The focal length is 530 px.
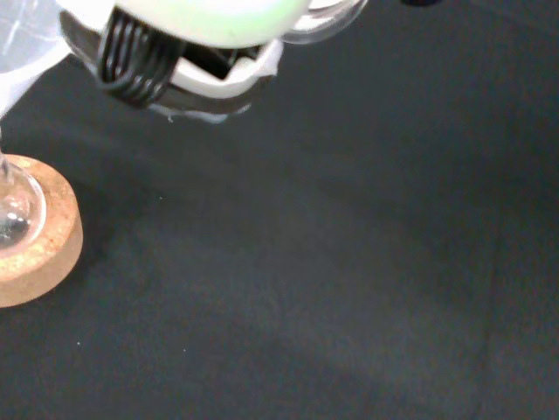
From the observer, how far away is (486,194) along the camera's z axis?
1.258ft

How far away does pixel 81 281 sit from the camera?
0.942ft

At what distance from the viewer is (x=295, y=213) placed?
340 mm

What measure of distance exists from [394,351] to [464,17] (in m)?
0.35

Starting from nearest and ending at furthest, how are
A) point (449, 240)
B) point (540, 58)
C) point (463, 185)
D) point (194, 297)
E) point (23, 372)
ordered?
point (23, 372)
point (194, 297)
point (449, 240)
point (463, 185)
point (540, 58)

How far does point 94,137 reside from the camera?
0.34 m

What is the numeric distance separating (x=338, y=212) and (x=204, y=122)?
111mm

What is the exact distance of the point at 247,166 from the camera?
35.4 centimetres

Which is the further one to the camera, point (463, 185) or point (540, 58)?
point (540, 58)

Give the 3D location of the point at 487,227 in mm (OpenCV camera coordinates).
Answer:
(140, 11, 366)

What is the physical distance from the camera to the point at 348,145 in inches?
15.11

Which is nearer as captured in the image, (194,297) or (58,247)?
(58,247)

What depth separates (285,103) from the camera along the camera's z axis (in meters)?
0.40

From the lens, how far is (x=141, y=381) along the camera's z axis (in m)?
0.27

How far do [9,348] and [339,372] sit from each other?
0.17m

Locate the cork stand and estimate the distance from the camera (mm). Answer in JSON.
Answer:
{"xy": [58, 241], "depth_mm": 265}

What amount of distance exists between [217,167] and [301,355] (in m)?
0.13

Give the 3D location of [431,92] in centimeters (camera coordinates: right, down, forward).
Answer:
(12.1, -9.6, 43.6)
